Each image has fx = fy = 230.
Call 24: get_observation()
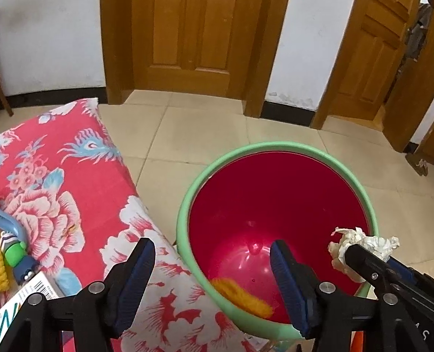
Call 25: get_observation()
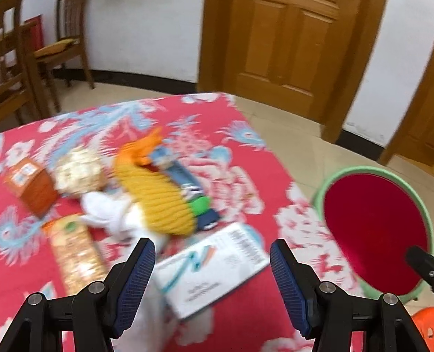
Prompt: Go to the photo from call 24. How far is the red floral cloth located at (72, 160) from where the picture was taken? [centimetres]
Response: 22.9 cm or so.

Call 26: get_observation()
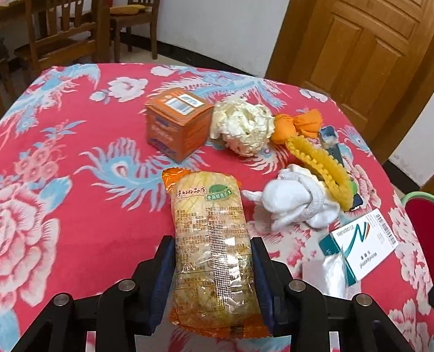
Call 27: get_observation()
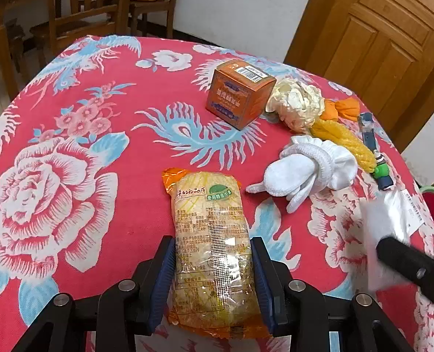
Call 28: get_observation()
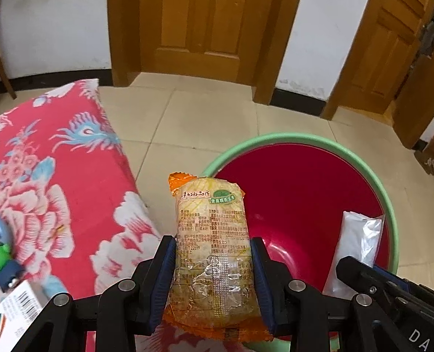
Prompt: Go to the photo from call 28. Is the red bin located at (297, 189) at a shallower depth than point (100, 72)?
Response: yep

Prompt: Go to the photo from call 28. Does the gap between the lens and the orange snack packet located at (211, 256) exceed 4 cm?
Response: yep

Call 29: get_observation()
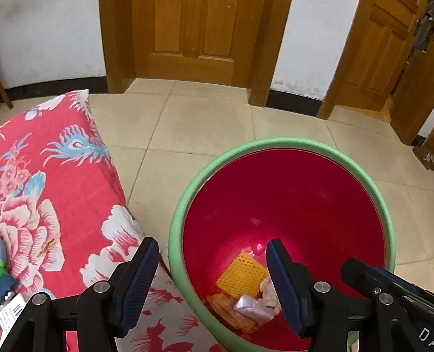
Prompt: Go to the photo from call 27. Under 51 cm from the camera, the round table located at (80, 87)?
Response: yep

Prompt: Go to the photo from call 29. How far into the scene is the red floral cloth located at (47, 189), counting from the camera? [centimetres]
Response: Maybe 17.3 cm.

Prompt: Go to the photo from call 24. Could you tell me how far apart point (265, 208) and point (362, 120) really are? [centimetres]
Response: Close to 187.6 cm.

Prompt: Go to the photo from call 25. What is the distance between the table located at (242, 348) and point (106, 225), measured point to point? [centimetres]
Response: I'd say 15.1 cm.

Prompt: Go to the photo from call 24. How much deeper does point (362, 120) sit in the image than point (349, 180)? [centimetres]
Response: I'd say 142.6 cm.

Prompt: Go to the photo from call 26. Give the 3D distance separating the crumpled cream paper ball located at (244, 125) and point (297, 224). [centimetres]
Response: About 10.2 cm, straight-line.

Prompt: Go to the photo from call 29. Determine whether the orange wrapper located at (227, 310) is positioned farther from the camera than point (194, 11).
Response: nope

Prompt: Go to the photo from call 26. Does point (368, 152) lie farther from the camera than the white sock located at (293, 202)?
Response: yep

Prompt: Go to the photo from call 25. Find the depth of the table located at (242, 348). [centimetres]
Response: 14.1 cm or so.

